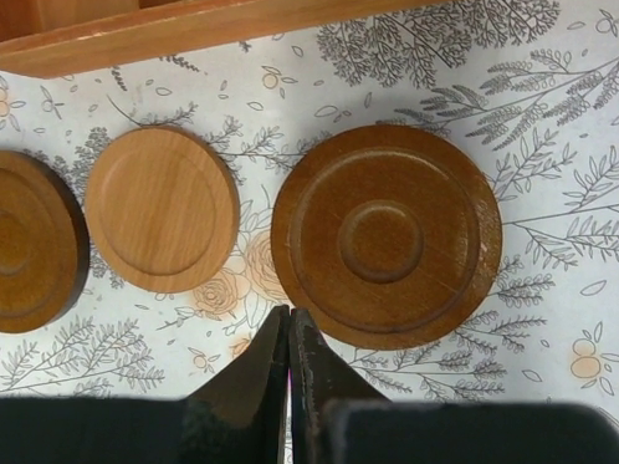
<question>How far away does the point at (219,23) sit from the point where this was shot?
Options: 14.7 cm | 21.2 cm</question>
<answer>21.2 cm</answer>
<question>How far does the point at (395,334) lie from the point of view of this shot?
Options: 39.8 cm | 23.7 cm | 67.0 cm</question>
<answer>23.7 cm</answer>
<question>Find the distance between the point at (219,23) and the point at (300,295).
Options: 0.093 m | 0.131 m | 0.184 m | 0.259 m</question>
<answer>0.131 m</answer>
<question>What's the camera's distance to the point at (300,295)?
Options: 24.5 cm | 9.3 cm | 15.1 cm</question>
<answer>24.5 cm</answer>
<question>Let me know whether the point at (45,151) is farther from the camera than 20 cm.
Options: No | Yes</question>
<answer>Yes</answer>
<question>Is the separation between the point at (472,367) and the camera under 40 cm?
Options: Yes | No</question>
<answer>Yes</answer>
